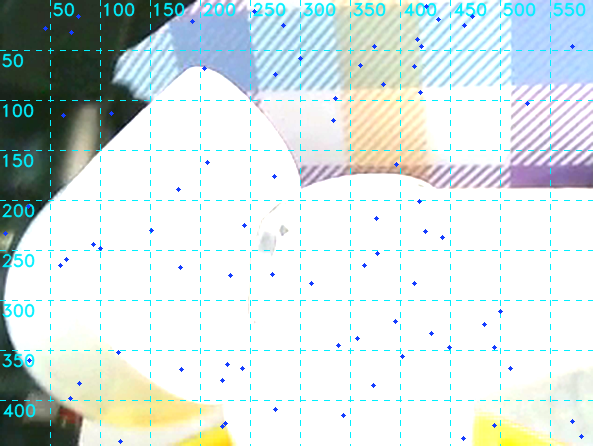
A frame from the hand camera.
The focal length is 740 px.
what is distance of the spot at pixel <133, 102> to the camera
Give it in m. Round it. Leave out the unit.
0.26

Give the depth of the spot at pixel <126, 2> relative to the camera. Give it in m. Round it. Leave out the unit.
0.22

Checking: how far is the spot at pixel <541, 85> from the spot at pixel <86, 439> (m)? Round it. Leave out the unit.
0.52

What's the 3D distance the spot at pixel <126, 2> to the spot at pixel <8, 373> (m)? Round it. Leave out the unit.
0.11

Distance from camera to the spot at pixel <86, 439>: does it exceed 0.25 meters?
Yes.

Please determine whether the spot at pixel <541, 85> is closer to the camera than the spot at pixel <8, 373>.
No.

